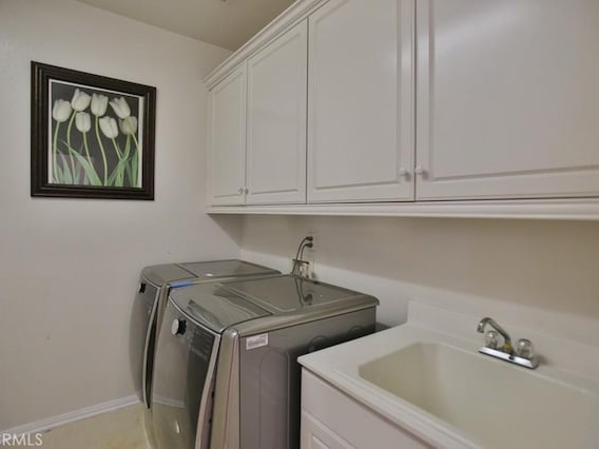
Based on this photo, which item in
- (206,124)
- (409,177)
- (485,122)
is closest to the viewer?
(485,122)

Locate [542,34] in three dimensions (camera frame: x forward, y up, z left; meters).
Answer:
(0.74, 0.44, -0.57)

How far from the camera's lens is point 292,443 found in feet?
3.86

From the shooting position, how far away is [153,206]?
2.32m

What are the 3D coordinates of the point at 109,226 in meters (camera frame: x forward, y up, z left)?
(2.17, -0.01, 1.23)

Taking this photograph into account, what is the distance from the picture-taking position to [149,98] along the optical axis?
2242mm

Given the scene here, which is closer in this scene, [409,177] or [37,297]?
[409,177]

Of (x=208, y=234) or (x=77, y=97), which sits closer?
(x=77, y=97)

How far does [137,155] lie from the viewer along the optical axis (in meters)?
2.24

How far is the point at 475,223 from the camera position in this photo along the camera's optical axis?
117 cm

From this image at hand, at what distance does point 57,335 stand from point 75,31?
1843mm

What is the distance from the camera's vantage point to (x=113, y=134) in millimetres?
2164

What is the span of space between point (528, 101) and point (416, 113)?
0.31m

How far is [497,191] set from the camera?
2.70ft

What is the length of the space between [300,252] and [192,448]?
1.13 metres

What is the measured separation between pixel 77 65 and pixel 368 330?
2.26 m

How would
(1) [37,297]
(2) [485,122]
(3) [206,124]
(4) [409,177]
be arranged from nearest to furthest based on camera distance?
1. (2) [485,122]
2. (4) [409,177]
3. (1) [37,297]
4. (3) [206,124]

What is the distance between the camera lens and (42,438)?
191cm

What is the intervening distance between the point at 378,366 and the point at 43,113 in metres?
2.23

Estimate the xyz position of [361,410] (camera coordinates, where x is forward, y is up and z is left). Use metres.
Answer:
(0.86, -0.49, -0.16)

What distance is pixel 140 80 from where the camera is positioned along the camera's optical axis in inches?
87.9

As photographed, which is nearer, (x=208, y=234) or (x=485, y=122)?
(x=485, y=122)

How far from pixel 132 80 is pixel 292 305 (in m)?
1.90
